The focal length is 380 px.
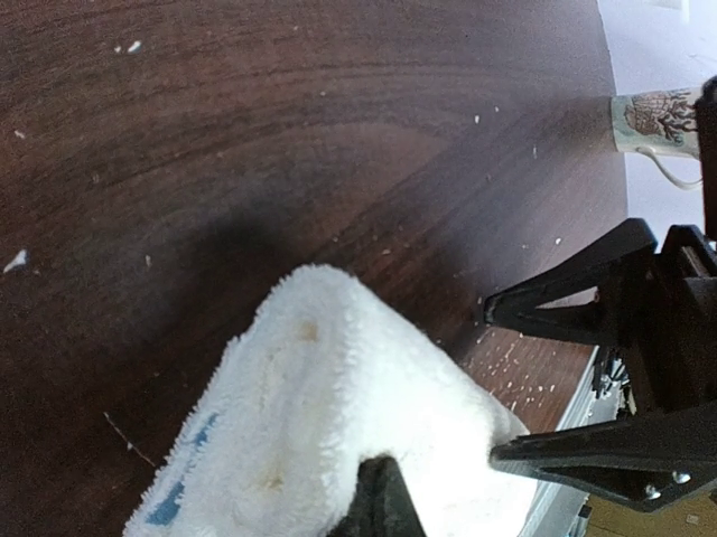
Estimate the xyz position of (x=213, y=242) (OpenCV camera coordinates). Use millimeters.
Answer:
(-34, -8, 77)

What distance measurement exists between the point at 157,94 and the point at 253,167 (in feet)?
0.092

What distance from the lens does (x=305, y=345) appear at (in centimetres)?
7.4

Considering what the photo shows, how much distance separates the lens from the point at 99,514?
6.0 cm

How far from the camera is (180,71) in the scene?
65 mm

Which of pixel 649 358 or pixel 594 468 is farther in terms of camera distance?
pixel 649 358

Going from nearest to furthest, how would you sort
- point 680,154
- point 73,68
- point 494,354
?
point 73,68
point 494,354
point 680,154

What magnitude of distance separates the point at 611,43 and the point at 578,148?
0.321 m

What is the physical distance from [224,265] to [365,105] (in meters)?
0.062

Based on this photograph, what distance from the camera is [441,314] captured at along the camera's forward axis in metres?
0.140

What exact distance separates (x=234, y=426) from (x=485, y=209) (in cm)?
13.0

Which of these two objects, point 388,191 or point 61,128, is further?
point 388,191

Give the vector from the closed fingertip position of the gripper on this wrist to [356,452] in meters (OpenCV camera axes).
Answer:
(-0.003, -0.020, -0.026)

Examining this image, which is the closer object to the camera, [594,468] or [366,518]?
[366,518]

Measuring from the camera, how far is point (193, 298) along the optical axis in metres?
0.075

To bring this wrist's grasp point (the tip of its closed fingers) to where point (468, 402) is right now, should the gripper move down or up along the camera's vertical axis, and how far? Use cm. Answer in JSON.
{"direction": "up", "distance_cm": 1.9}

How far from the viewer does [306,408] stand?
6.8cm

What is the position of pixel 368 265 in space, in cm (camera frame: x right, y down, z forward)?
(0.0, -0.4, 11.0)

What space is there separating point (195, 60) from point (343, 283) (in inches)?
2.35

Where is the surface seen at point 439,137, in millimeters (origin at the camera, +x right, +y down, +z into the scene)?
(26, -52, 128)

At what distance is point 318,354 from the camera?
0.236 feet

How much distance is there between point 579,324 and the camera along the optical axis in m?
0.157

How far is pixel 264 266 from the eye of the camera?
0.087m

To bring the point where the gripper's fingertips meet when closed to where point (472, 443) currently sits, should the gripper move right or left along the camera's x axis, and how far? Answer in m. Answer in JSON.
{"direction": "right", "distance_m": 0.030}

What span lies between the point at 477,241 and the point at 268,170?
3.88 inches

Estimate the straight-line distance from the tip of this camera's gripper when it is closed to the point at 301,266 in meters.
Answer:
0.059

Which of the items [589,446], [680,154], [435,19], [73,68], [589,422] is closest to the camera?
[73,68]
